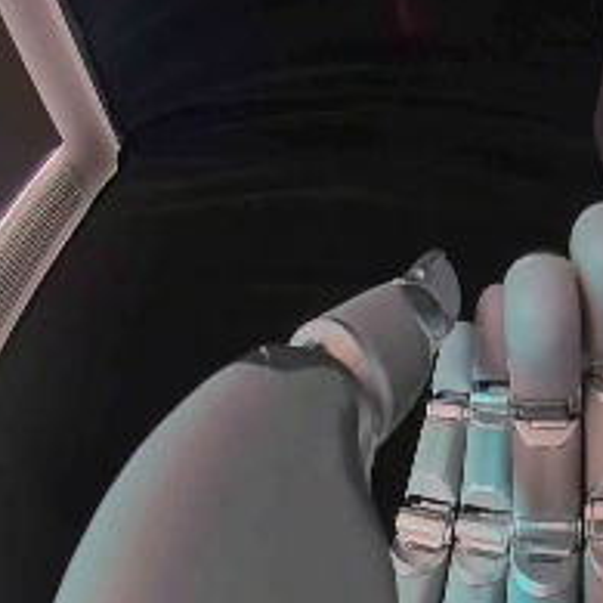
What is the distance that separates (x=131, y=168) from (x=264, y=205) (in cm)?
71.9

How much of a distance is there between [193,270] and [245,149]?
34.1 cm

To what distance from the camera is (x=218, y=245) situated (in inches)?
43.53

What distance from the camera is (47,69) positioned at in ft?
4.422

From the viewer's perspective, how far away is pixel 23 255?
1.328m

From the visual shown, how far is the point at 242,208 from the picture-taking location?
112.7 cm

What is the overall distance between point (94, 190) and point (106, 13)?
51.3 cm

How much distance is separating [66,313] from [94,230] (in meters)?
0.279

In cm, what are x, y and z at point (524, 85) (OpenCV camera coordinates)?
(48.4, -42.0, 85.3)

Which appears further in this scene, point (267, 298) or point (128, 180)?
point (128, 180)

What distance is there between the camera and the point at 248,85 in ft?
3.985

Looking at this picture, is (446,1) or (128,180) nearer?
(446,1)

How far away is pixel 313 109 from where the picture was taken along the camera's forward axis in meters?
1.151

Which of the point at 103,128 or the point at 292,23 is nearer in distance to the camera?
the point at 292,23

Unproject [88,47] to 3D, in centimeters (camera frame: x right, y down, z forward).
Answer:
(-80.3, -80.0, 144.5)

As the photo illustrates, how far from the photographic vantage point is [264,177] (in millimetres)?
1149

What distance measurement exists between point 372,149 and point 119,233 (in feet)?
2.757

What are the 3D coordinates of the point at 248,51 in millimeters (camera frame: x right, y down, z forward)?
(-156, -578, 1162)

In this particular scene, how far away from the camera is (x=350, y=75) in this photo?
1.055 meters

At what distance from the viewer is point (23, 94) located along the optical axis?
1.300m

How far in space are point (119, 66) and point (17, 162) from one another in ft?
1.443
